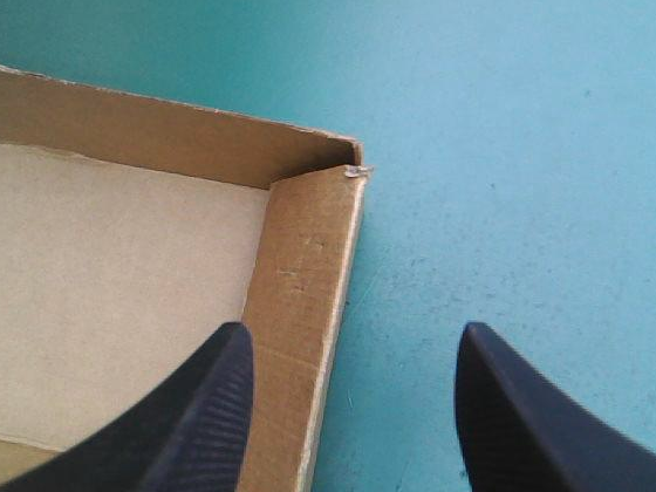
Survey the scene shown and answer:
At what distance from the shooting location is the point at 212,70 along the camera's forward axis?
1.271 ft

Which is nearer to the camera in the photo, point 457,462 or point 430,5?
point 457,462

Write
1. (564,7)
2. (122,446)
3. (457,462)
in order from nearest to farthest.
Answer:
(122,446) < (457,462) < (564,7)

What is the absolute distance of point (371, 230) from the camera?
364 millimetres

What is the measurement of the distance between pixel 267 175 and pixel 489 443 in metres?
0.251

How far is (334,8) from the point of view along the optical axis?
390 millimetres

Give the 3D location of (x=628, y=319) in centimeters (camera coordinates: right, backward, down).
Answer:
(17.8, -34.4, 4.3)

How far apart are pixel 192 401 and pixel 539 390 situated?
5.3 centimetres

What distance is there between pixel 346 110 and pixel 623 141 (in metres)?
0.178

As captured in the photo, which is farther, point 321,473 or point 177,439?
point 321,473

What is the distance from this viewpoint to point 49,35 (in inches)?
15.68

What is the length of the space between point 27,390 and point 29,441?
0.028 meters

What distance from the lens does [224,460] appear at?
0.103m

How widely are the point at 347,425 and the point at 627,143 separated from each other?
0.808 ft

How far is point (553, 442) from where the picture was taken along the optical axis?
0.253 ft

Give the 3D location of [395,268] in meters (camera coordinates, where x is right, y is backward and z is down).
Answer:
(0.042, -0.359, 0.014)

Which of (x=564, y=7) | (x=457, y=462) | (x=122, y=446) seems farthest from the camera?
(x=564, y=7)

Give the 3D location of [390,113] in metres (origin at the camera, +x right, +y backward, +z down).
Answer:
(0.041, -0.375, -0.088)

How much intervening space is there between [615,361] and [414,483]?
13.6 cm

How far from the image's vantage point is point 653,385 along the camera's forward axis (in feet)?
1.104

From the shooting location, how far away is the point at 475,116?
0.371 meters

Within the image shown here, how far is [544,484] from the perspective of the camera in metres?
0.074

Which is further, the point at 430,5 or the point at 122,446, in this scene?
the point at 430,5
